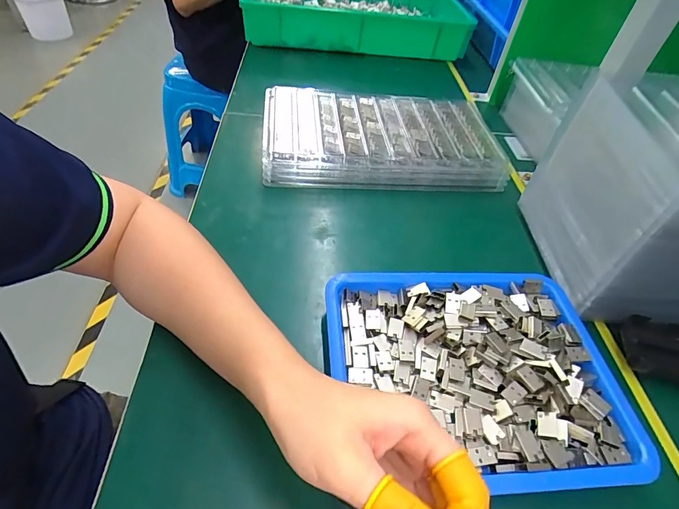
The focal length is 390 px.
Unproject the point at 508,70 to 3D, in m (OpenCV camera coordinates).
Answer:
(0.258, -0.281, 0.598)

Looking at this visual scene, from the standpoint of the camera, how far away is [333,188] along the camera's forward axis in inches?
18.34

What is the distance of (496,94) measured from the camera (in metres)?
0.64

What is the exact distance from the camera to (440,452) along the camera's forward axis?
0.18m

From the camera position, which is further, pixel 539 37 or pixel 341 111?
pixel 539 37

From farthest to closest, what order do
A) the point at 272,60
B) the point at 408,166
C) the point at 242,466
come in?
the point at 272,60 > the point at 408,166 > the point at 242,466

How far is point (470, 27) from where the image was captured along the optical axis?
69.8 centimetres

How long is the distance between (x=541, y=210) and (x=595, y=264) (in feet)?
0.32

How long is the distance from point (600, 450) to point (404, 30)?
0.77m

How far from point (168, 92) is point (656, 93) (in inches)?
55.45

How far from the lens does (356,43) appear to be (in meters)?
0.76

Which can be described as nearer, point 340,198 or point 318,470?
point 318,470

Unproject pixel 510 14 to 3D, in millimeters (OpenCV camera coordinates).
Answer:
(315, -442, 718)

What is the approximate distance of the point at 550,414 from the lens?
0.901ft

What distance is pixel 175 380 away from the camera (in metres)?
0.28

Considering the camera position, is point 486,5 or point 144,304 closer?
point 144,304

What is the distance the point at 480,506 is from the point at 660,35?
44.9cm

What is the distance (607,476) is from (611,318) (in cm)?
14.9

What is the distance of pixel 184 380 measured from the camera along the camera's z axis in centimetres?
28.2

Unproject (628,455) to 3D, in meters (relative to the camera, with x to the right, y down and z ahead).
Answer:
(0.194, 0.135, 0.263)

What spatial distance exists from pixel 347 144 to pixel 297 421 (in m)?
0.36

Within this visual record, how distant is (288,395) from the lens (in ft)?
0.67

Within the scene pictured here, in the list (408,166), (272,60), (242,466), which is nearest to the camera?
(242,466)
